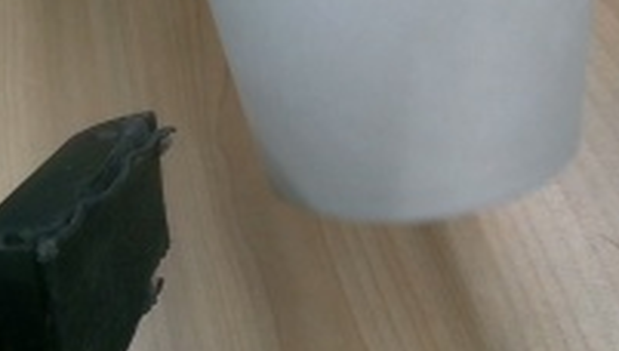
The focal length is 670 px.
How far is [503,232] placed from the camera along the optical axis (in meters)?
0.178

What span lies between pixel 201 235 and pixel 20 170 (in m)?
0.069

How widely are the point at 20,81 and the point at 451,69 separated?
0.631ft

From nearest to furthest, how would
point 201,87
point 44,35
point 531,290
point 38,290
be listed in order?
point 38,290 < point 531,290 < point 201,87 < point 44,35

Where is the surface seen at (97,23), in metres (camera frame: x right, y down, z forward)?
(-0.076, -0.055, 0.243)

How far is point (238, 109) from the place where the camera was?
0.702 feet

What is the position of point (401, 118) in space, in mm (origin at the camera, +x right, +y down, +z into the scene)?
(13, -8, 92)

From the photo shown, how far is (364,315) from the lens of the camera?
177 mm

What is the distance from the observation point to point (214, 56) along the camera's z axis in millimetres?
225

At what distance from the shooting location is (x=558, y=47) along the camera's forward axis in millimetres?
92

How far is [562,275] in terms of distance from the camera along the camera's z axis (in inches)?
6.70

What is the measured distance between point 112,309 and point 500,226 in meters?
0.123

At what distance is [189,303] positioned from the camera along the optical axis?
0.189 m

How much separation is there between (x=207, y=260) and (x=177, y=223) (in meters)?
0.016

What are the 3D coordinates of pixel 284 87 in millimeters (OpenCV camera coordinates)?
(-3, -13, 97)

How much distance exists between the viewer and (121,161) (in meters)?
0.085

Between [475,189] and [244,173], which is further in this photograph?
[244,173]

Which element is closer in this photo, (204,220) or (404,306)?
(404,306)

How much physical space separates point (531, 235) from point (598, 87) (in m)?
0.051

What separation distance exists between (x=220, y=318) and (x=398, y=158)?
0.345 ft

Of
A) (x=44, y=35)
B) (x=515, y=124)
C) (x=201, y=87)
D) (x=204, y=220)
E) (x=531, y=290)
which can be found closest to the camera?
(x=515, y=124)

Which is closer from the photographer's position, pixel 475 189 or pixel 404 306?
pixel 475 189

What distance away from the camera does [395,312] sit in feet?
0.577
